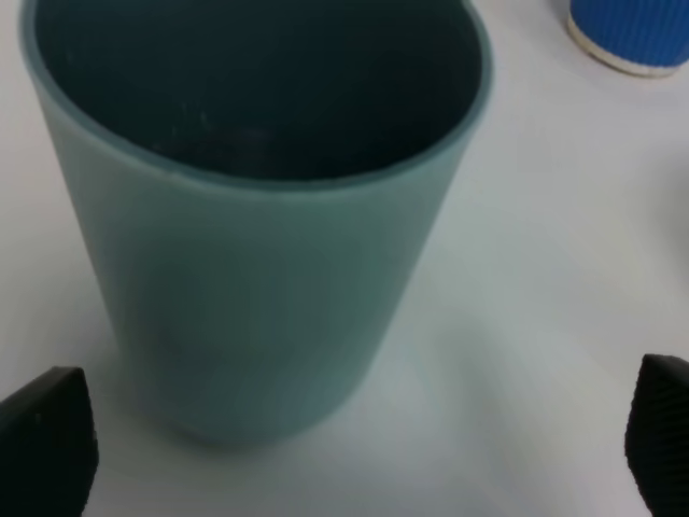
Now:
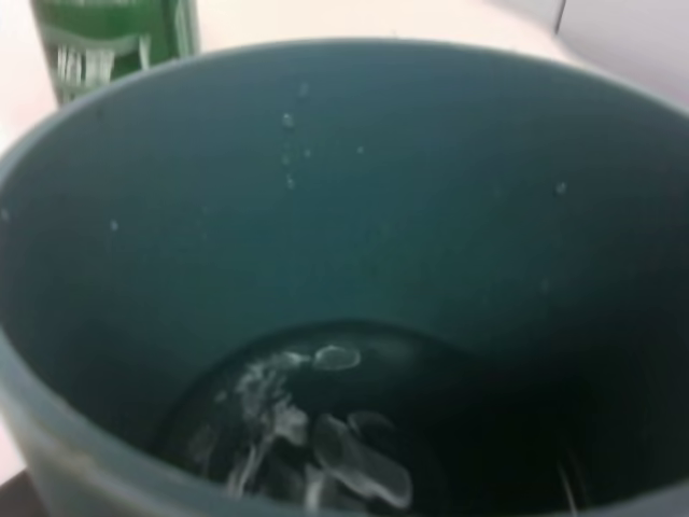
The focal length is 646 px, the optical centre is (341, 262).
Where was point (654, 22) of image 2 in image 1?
out of view
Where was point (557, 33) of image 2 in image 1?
out of view
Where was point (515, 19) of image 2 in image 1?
out of view
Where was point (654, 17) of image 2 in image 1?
out of view
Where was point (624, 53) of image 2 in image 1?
out of view
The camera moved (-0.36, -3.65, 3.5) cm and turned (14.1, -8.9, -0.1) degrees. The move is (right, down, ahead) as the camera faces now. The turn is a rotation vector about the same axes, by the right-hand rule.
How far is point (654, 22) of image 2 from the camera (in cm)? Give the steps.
Same point in image 1: out of view, so can't triangulate
Depth ≈ 49.6 cm
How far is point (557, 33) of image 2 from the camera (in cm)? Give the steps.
Same point in image 1: out of view, so can't triangulate
Depth ≈ 56.4 cm
